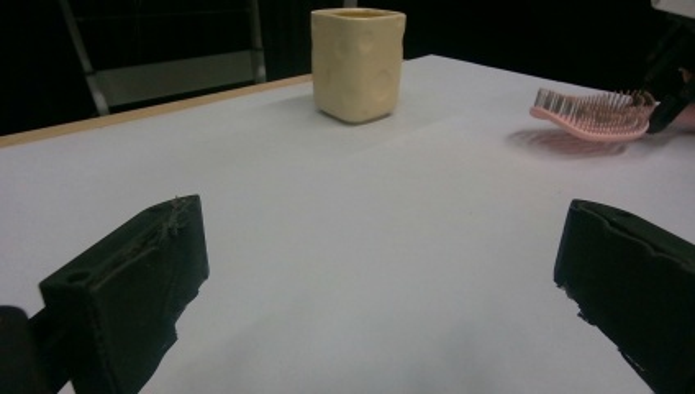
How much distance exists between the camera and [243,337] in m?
0.17

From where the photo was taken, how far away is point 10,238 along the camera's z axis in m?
0.23

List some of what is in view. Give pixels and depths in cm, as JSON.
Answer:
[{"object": "pink hairbrush", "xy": [592, 117], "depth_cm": 35.8}]

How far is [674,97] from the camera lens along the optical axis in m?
0.35

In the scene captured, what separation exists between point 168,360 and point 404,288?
12.3 cm

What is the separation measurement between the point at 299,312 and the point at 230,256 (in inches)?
2.46

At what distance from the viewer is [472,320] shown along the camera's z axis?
0.18m

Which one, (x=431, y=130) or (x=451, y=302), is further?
(x=431, y=130)

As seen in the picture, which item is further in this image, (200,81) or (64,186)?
(200,81)

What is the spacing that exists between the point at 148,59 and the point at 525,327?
72.29 inches

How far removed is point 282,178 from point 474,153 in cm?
18.9

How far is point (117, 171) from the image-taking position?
30.3 cm

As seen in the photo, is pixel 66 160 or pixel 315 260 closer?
pixel 315 260

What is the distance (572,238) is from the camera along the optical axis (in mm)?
83

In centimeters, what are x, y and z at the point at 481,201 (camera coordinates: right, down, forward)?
(10.5, 0.3, 28.0)

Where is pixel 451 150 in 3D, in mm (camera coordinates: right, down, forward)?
(104, -47, 355)

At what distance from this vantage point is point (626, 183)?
30.9 cm

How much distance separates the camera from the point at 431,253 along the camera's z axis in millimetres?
227
